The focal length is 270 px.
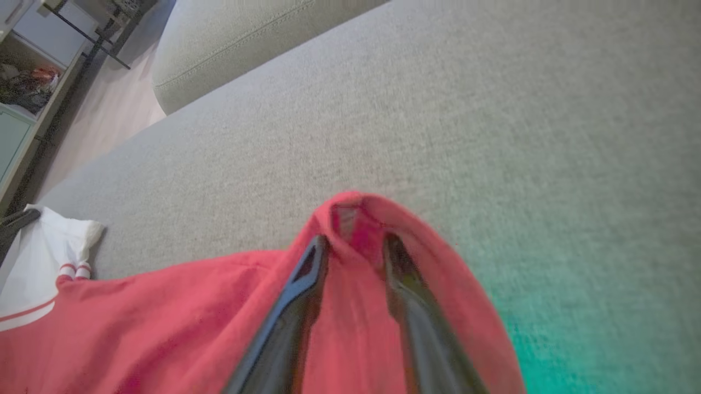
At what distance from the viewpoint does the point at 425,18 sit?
16.6 centimetres

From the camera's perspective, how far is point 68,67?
69.43 inches

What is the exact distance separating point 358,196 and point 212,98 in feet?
0.714

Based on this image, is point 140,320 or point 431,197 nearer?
point 431,197

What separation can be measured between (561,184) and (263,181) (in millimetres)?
147

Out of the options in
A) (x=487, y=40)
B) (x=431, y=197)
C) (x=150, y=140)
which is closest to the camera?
(x=431, y=197)

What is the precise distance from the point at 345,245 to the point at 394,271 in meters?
0.031

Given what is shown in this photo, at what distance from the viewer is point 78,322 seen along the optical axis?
16.2 cm

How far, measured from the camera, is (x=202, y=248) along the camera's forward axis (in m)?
0.165

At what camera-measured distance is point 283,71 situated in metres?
0.212

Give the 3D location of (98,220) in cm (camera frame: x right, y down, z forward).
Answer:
(-23.9, 0.1, 24.8)

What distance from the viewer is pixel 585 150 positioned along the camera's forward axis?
9.8 centimetres

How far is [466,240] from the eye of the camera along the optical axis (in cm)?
10.4

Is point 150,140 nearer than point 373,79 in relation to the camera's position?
No

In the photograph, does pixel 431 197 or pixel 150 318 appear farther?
pixel 150 318

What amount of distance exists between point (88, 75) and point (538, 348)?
3108 mm

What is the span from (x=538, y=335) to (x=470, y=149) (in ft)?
0.245

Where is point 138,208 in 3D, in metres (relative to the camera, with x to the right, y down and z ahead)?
(-0.177, -0.009, 0.220)

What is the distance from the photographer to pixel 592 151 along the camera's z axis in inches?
3.81

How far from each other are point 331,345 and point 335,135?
0.109 metres

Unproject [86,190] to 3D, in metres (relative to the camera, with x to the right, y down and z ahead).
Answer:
(-0.302, -0.033, 0.297)

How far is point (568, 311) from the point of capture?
0.275ft

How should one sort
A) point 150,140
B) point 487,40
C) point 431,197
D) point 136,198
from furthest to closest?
point 150,140, point 136,198, point 487,40, point 431,197
